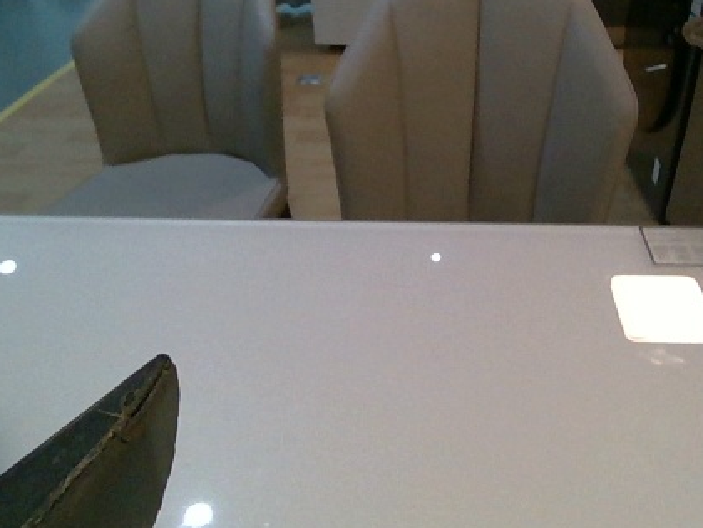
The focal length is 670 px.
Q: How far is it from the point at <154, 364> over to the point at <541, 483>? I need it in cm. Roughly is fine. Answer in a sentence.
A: distance from the point at <154, 364> to the point at <541, 483> is roughly 46 centimeters
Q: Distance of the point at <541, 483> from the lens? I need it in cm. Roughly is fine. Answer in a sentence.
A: In this image, the depth of the point at <541, 483> is roughly 50 centimeters.
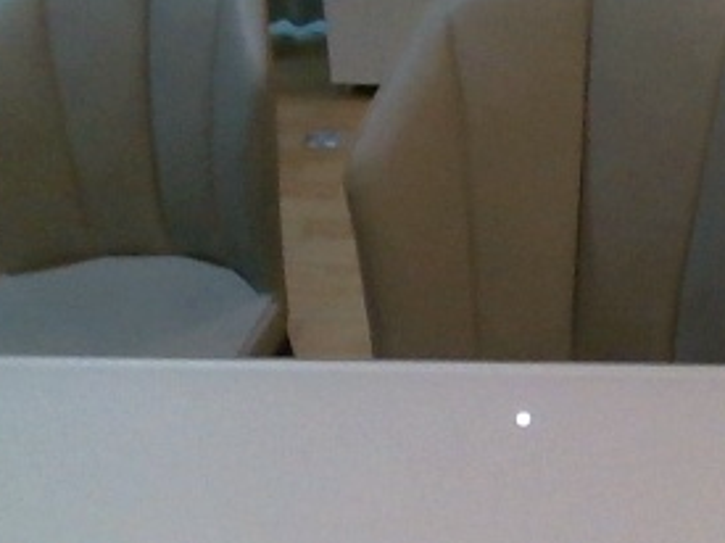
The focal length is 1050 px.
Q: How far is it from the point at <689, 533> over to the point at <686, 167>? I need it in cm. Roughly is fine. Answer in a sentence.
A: distance from the point at <689, 533> to the point at <686, 167> is roughly 50 centimeters
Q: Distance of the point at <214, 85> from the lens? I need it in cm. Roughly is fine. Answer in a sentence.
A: In this image, the depth of the point at <214, 85> is roughly 137 centimeters.
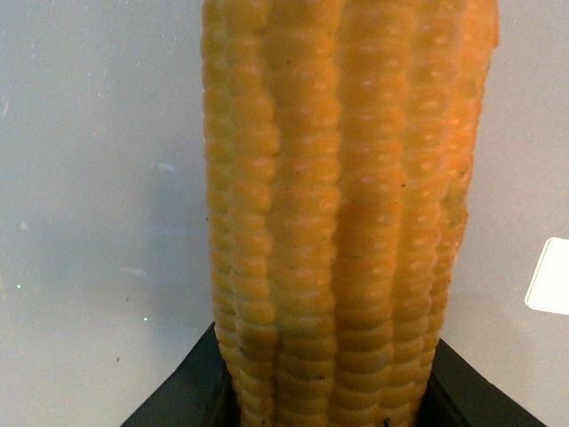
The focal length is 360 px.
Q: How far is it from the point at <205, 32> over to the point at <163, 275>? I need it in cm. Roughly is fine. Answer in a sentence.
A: distance from the point at <205, 32> to the point at <163, 275> is roughly 8 centimeters
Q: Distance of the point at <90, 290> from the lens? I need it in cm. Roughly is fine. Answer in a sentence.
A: In this image, the depth of the point at <90, 290> is roughly 11 centimeters.
